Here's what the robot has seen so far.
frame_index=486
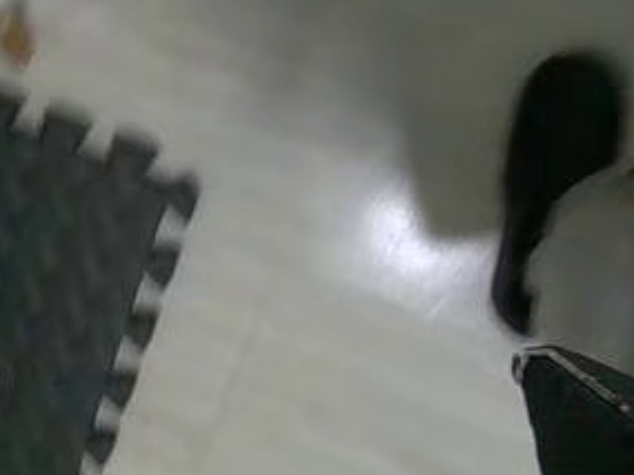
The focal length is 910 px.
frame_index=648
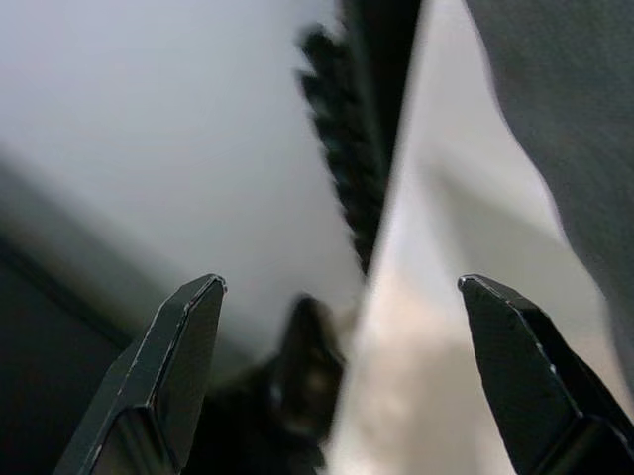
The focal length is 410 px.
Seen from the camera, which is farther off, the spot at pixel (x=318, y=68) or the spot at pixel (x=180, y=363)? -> spot at pixel (x=318, y=68)
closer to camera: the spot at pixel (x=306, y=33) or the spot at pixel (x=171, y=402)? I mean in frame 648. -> spot at pixel (x=171, y=402)
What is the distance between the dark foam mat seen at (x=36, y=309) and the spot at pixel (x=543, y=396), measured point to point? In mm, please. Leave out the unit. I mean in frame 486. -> 620
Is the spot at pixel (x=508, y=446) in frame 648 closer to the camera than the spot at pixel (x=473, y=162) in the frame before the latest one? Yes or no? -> Yes.
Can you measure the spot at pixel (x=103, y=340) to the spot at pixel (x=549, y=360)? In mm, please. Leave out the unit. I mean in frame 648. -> 489
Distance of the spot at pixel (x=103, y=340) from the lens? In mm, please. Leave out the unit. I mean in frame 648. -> 456
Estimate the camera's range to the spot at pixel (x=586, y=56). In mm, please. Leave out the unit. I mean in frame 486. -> 617
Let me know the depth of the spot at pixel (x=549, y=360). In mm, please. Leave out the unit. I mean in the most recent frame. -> 73
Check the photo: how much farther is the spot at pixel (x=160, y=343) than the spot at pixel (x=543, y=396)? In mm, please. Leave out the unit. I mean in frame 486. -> 574
